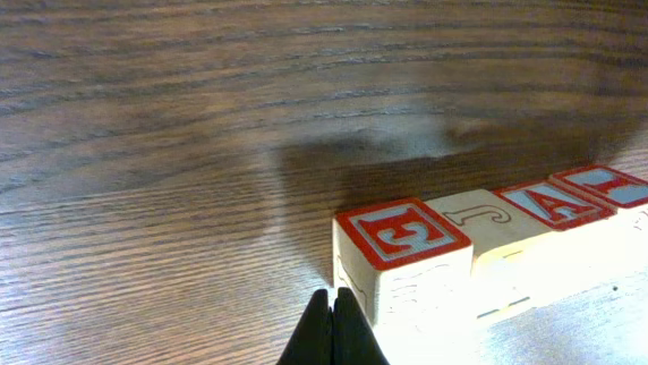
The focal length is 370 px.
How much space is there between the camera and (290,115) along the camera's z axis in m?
0.095

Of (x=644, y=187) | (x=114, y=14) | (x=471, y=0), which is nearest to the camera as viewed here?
(x=114, y=14)

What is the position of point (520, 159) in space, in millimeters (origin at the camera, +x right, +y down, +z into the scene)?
(72, -9, 132)

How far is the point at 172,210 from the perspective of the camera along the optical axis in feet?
0.310

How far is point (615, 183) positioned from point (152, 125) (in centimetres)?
15.4

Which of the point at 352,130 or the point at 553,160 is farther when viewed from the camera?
the point at 553,160

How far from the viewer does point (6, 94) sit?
0.241 ft

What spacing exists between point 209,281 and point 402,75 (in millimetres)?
80

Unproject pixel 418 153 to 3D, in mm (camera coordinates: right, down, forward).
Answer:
(30, -9, 115)

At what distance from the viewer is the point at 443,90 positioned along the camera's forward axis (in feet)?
0.356

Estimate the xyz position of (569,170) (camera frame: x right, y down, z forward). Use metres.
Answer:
(0.097, -0.005, 0.141)

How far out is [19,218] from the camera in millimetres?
83

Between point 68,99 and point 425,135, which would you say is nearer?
point 68,99

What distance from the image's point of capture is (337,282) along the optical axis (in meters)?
0.120

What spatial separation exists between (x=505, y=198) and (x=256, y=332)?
9.4 centimetres

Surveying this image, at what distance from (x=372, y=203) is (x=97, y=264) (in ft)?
0.251

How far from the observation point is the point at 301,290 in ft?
0.396

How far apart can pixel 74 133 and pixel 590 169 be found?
17.1 centimetres

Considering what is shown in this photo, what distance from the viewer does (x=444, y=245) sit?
0.096m

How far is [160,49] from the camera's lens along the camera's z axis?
0.079m

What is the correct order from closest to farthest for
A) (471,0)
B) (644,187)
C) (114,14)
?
(114,14) → (471,0) → (644,187)

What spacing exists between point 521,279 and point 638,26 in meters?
0.102

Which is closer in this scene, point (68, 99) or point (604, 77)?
point (68, 99)
